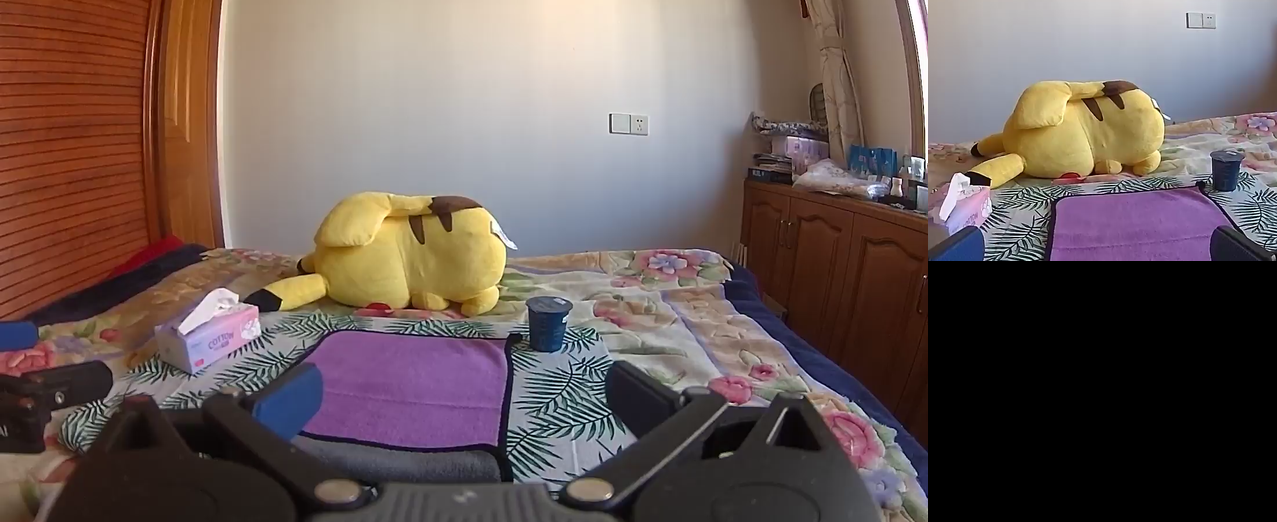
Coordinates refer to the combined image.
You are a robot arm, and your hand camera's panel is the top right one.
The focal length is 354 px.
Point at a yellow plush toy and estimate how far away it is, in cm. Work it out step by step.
Location: (1092, 132)
Endpoints: (1064, 81), (1071, 176)
Apparent size = √((1071 − 1064)² + (176 − 81)²) = 95 px
True size ≈ 22.4 cm
Depth = focal length × true size / apparent size = 354 × 22.4 / 95 = 83.5 cm
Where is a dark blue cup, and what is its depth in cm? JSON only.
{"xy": [1227, 170], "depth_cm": 64.3}
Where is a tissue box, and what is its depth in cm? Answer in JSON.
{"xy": [966, 210], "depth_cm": 50.1}
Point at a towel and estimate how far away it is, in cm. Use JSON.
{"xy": [1135, 236], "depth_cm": 50.5}
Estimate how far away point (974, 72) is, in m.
1.741
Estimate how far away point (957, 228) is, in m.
0.464
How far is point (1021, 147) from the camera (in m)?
0.775
